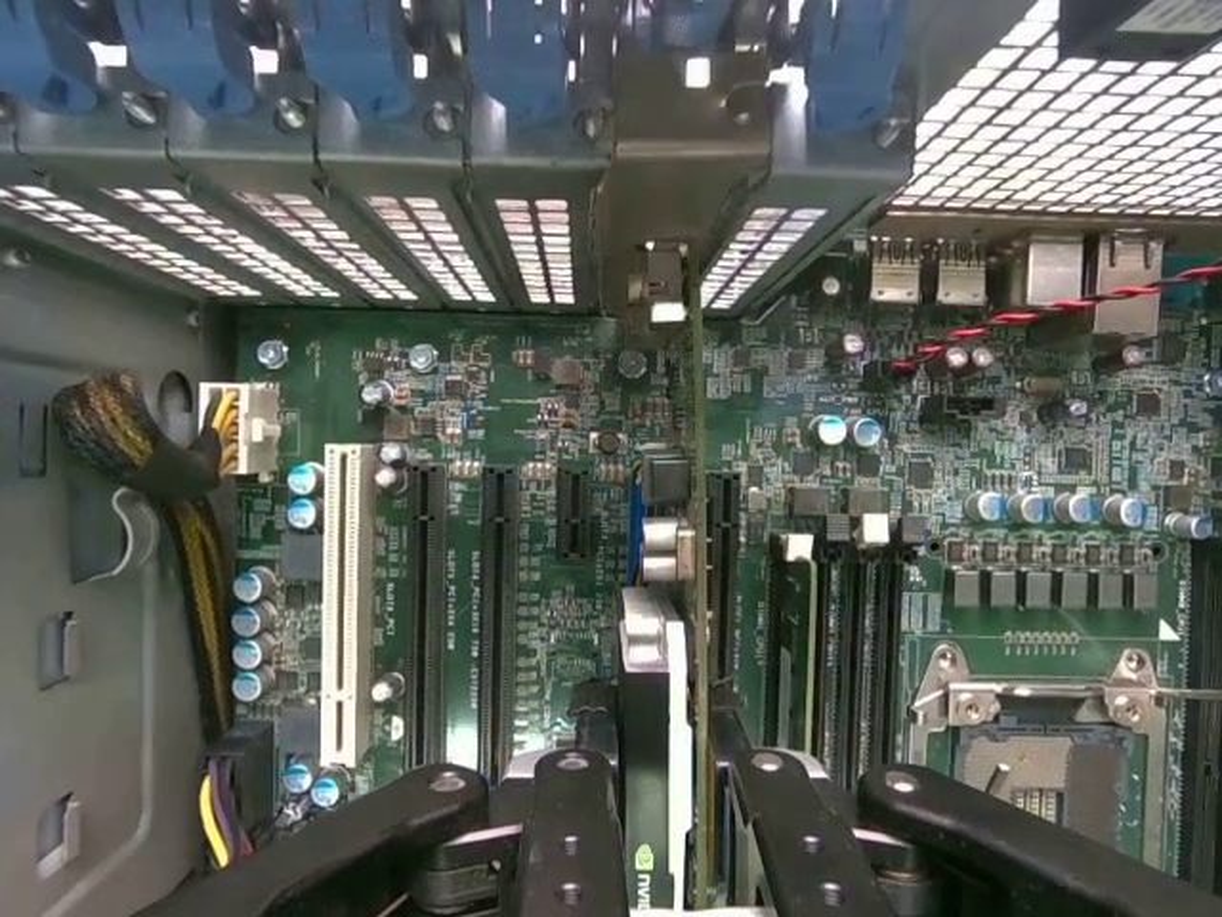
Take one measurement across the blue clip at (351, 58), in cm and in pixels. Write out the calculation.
Physical span ~ 1.2 cm
Edges: (306, 66), (406, 49)
Apparent span = sqrt((406 - 306)**2 + (66 - 49)**2) = 101 px
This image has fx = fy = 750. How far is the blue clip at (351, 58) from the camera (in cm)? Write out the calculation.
Depth = focal length * physical span / apparent span = 750 * 1.2 / 101 = 8.9 cm
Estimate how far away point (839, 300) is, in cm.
21.1
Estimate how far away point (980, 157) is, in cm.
14.6
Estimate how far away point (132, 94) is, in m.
0.098
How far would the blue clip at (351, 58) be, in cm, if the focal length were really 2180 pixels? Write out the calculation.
Depth = focal length * physical span / apparent span = 2180 * 1.2 / 101 = 25.9 cm
